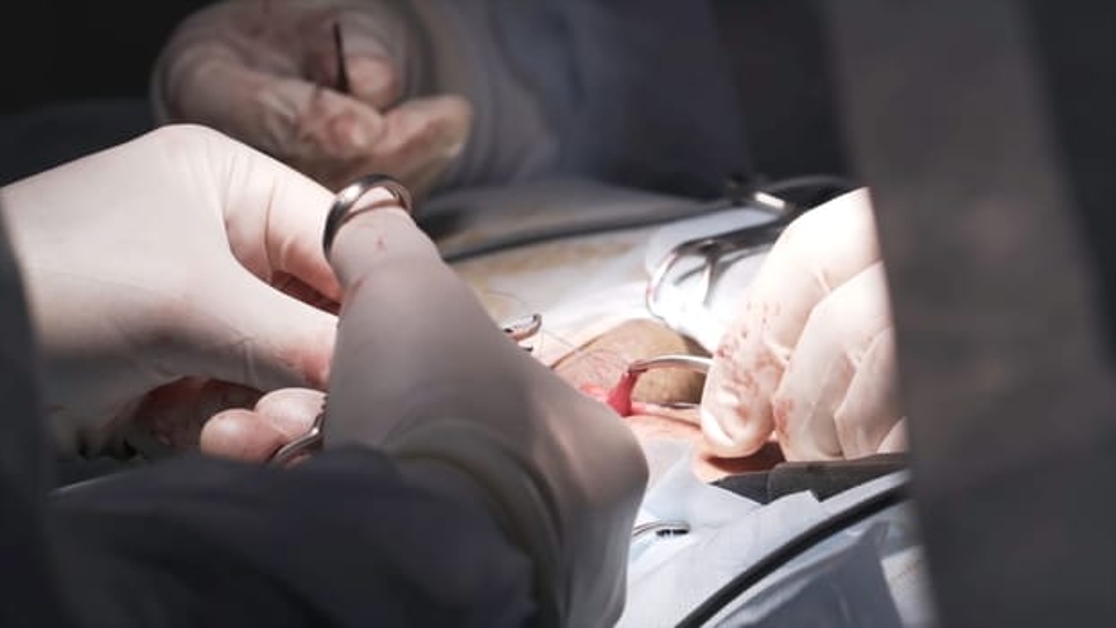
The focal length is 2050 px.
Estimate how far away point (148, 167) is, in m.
0.659
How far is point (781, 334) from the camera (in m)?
0.633
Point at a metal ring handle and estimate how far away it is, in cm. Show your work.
Location: (352, 200)
Opposite edges: (322, 232), (395, 180)
Span in pixels = √((395 - 322)² + (232 - 180)²) = 90 px
Physical span ≈ 2.7 cm
Depth = focal length · physical span / span in pixels = 2050 · 2.7 / 90 = 61.5 cm
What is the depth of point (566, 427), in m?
0.504
